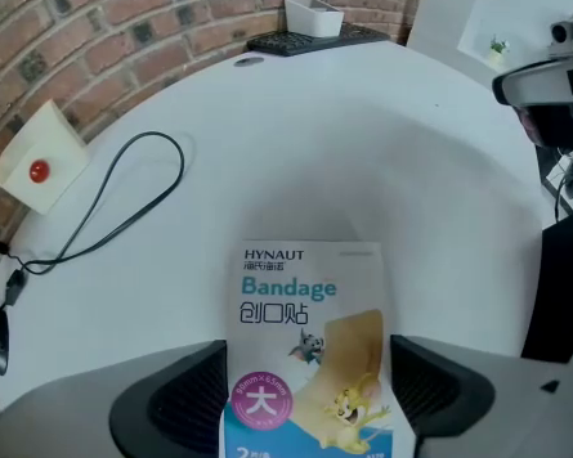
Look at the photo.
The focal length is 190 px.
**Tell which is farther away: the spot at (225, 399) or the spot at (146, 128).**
spot at (146, 128)

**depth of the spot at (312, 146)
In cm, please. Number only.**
18.5

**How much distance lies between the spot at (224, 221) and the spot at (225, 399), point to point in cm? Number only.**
12.3

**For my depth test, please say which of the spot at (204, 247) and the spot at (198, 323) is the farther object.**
spot at (204, 247)

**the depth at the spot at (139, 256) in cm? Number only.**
14.2

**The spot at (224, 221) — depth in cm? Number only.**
15.0

